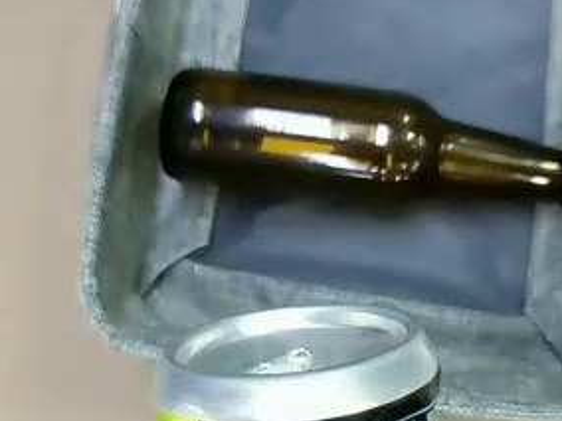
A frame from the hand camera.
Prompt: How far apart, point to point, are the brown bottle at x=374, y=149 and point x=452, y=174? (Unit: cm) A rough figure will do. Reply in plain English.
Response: About 4 cm, straight-line.

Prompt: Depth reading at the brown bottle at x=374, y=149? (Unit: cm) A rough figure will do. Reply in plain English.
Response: I'd say 31 cm.

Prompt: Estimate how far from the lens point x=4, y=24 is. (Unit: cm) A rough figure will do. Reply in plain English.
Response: Depth: 39 cm.

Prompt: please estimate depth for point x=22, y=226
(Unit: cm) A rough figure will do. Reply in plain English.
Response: The camera is 38 cm from point x=22, y=226.

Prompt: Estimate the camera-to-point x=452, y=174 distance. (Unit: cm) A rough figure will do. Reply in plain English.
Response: Roughly 31 cm from the viewpoint.

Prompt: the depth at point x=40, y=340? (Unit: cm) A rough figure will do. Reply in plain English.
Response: The depth is 37 cm.

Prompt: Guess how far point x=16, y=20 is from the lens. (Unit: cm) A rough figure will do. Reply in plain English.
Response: Roughly 39 cm.

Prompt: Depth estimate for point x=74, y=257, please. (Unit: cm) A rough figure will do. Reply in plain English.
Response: I'd estimate 37 cm.

